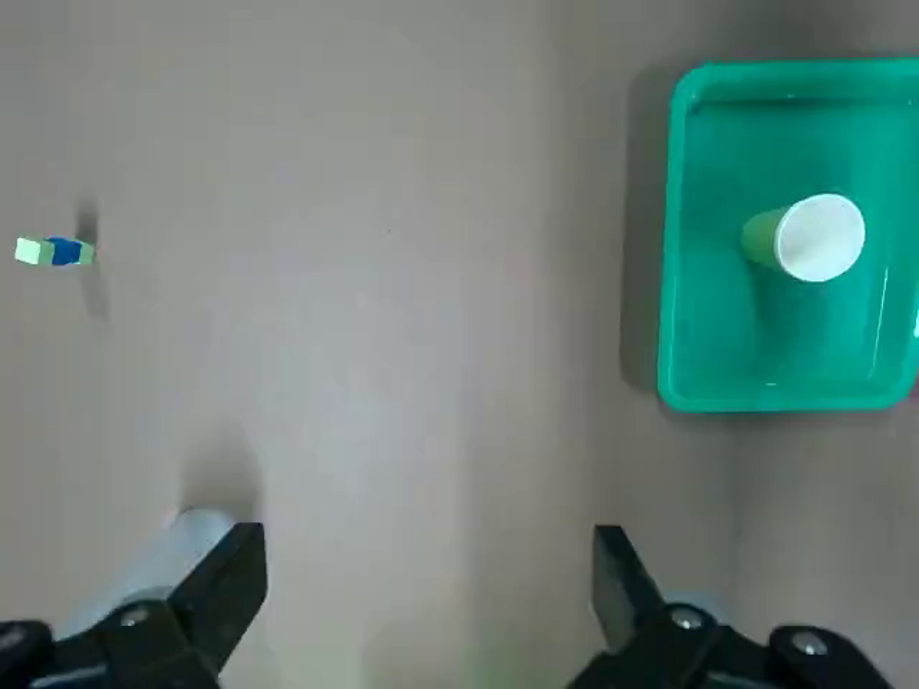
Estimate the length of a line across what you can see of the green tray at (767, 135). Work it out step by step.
True size ≈ 33.6 cm
Edge pixels: (788, 62), (788, 409)
Size in pixels = 409 - 62 = 347 px
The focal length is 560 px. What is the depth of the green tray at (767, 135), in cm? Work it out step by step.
Distance = focal length × true size / size in pixels = 560 × 33.6 / 347 = 54.2 cm
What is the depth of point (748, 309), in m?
0.58
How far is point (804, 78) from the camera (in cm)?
50.5
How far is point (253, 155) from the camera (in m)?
0.56
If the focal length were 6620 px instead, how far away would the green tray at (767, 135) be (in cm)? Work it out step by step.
Distance = focal length × true size / size in pixels = 6620 × 33.6 / 347 = 641.0 cm
